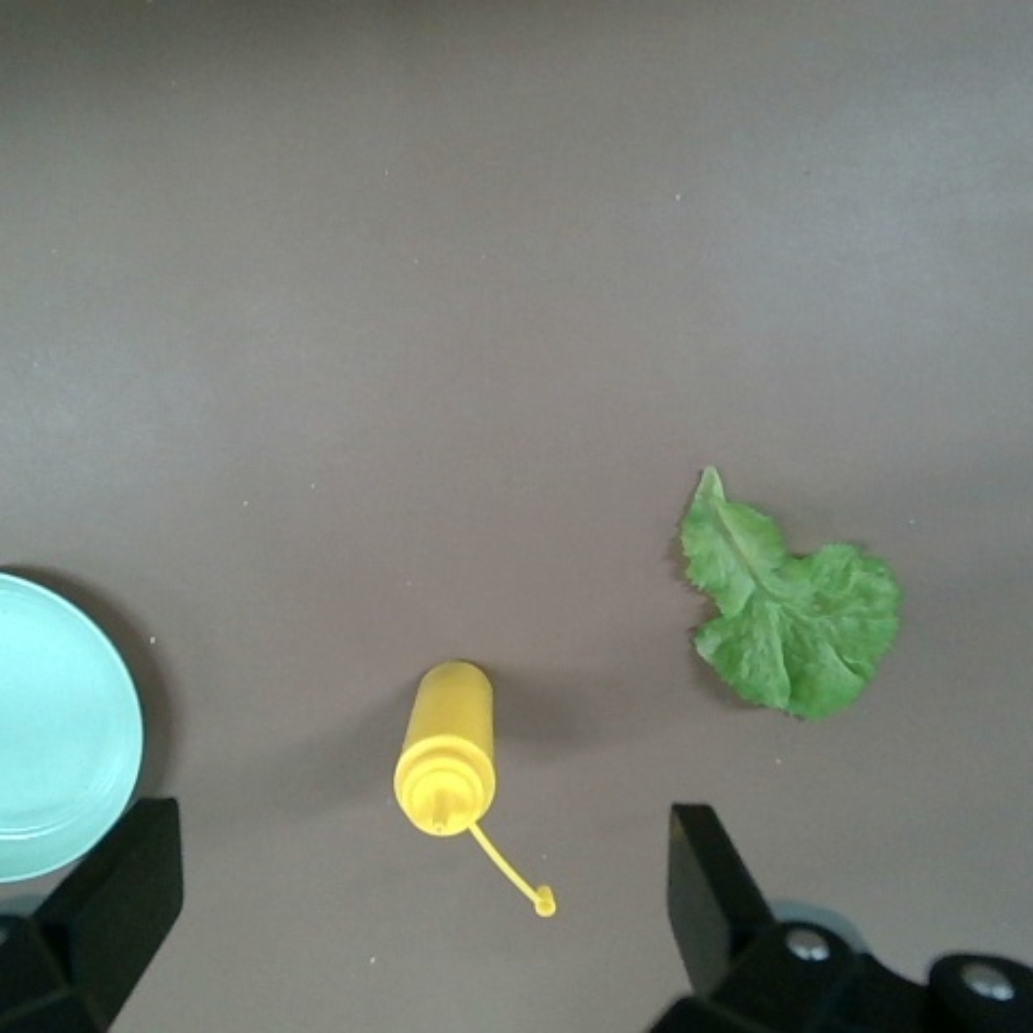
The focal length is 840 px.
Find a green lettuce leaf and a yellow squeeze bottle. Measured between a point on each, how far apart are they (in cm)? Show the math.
Green lettuce leaf: pixel (805, 625), depth ≈ 51.5 cm
Yellow squeeze bottle: pixel (446, 773), depth ≈ 37.8 cm
Offset across the image ≈ 22.2 cm
Depth offset = 51.5 - 37.8 = 13.7 cm
Straight-line distance = sqrt(offset across the image^2 + depth offset^2) = sqrt(22.2^2 + 13.7^2) = 26.1 cm
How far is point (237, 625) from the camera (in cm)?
52.2
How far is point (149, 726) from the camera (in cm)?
52.9
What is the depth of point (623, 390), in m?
0.505
